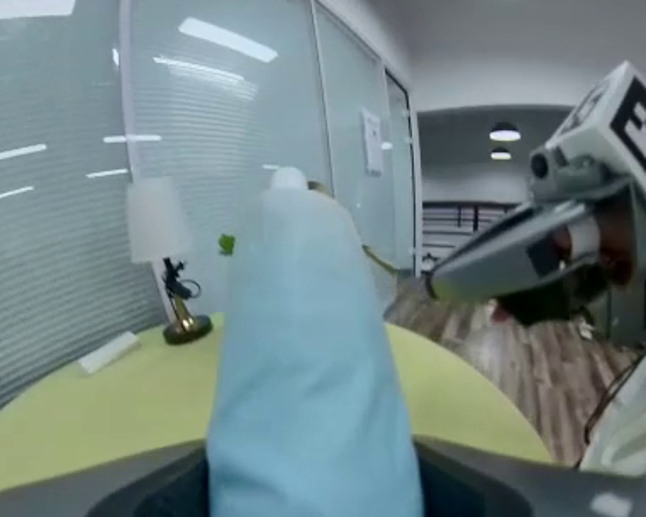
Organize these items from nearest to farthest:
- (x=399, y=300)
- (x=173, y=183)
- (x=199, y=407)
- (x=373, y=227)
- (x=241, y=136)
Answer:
1. (x=199, y=407)
2. (x=173, y=183)
3. (x=241, y=136)
4. (x=373, y=227)
5. (x=399, y=300)

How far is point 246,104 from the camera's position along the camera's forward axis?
1.010m

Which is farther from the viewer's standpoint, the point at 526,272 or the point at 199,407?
the point at 199,407

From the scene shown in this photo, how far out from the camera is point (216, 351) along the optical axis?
1.617 feet

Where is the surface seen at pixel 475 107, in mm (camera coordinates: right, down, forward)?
(1826, -1881, 2760)

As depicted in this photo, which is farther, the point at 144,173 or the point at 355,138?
the point at 355,138

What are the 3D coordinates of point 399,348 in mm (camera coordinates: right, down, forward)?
(146, 165, 452)

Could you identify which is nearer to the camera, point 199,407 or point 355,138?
point 199,407

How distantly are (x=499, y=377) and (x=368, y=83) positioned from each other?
2344 millimetres

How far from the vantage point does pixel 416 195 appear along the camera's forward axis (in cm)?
311.6

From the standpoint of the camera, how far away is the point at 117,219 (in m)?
0.629

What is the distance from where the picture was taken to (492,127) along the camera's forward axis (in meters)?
3.374

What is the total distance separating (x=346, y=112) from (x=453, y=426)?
1865 mm

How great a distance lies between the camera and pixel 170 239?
0.509 m

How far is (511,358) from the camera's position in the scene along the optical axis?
1442 millimetres

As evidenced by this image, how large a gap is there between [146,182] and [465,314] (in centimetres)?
244.4

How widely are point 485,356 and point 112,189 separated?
211.6 centimetres

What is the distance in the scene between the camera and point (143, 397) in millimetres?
340

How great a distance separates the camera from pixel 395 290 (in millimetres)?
2678

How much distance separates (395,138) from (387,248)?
1144 millimetres

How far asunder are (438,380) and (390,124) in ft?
8.447

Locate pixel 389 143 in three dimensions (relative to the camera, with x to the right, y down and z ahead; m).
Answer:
(0.612, -1.082, 2.339)

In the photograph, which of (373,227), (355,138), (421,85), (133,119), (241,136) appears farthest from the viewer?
(421,85)
